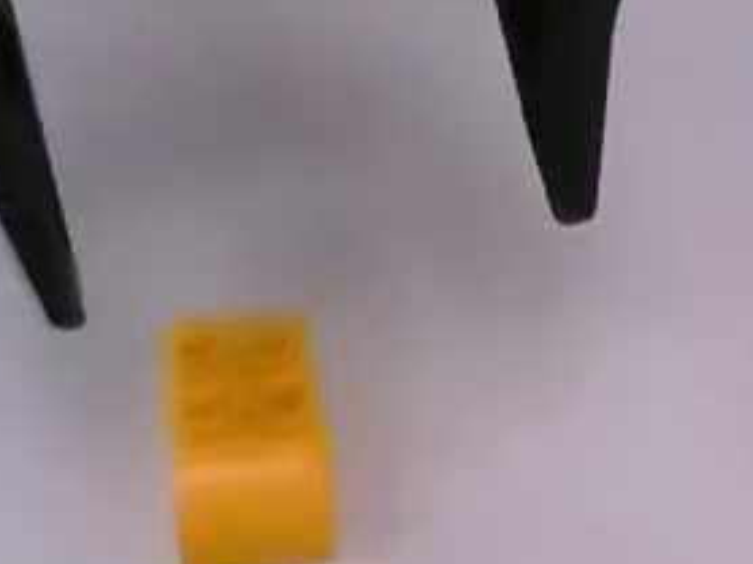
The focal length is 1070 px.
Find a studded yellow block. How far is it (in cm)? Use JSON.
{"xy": [250, 454], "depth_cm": 21.1}
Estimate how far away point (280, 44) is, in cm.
32.3
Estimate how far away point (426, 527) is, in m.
0.231
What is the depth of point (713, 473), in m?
0.250
